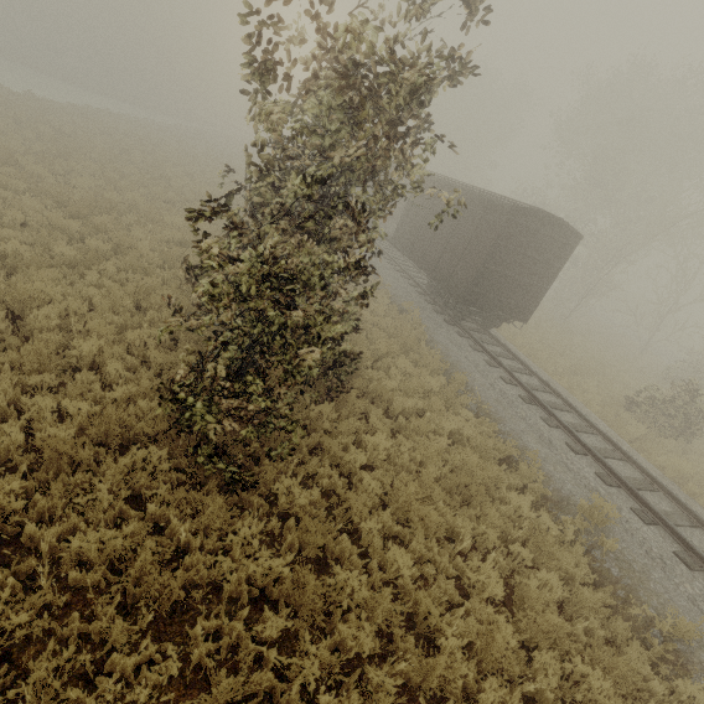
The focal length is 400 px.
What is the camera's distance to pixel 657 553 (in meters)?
7.98

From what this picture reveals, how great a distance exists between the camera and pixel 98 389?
641 centimetres

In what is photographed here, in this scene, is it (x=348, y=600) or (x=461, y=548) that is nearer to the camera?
(x=348, y=600)

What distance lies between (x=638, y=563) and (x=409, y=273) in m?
15.9

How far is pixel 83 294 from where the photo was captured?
8.84 meters

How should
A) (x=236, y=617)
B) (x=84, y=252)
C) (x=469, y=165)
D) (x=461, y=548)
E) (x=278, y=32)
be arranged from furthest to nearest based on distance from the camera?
(x=469, y=165) → (x=84, y=252) → (x=461, y=548) → (x=278, y=32) → (x=236, y=617)

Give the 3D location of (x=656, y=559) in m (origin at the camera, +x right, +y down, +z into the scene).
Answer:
(5.92, 4.06, 7.87)

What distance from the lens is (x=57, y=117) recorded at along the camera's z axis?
81.9 ft

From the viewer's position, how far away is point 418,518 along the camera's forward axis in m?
6.47

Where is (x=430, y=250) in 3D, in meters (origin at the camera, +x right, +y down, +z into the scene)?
(3.41, -4.40, 17.65)

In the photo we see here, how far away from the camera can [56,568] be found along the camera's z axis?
168 inches

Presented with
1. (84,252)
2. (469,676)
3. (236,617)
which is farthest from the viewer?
(84,252)

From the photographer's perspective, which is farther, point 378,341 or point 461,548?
point 378,341

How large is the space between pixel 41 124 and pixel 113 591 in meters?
25.3

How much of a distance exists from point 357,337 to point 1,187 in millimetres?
12114

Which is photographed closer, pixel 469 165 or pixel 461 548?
pixel 461 548

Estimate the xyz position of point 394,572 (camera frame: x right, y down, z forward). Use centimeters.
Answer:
(63, 326, 580)

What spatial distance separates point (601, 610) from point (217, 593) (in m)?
5.86

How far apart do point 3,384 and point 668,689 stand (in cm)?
1057

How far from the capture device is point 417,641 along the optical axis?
5178 millimetres

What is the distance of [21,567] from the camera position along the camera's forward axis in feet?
13.0

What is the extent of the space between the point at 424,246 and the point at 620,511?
12.8 meters
